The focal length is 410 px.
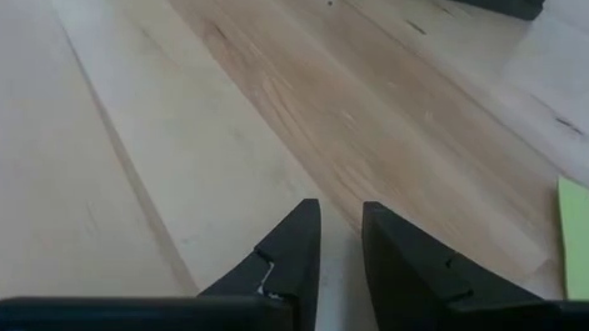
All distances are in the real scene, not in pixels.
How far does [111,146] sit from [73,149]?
11 mm

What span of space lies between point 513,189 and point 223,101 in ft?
0.334

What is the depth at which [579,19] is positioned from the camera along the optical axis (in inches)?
8.26

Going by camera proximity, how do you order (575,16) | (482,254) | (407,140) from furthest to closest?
(575,16)
(407,140)
(482,254)

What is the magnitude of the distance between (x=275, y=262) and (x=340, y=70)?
107 millimetres

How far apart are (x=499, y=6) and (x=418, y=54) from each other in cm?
6.6

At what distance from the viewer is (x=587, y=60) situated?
0.185 meters

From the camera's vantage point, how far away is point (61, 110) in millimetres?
132

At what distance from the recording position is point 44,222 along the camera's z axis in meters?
0.108

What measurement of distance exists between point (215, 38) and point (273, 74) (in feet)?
0.103

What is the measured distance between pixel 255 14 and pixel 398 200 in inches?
4.24

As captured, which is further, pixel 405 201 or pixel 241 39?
pixel 241 39

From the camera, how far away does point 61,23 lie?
0.161m

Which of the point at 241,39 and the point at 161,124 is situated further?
the point at 241,39

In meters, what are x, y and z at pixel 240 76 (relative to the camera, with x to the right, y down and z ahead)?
(-0.020, -0.033, 0.151)

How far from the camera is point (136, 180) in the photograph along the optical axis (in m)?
0.119

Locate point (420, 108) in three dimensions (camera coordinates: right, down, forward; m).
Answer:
(0.048, -0.022, 0.151)

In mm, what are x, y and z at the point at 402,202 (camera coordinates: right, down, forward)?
(33, 11, 123)

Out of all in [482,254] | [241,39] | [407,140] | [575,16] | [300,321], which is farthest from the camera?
[575,16]

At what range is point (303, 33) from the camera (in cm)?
17.4

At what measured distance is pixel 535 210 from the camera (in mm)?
127

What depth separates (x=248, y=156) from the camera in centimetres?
12.8

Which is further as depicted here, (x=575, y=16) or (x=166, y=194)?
(x=575, y=16)
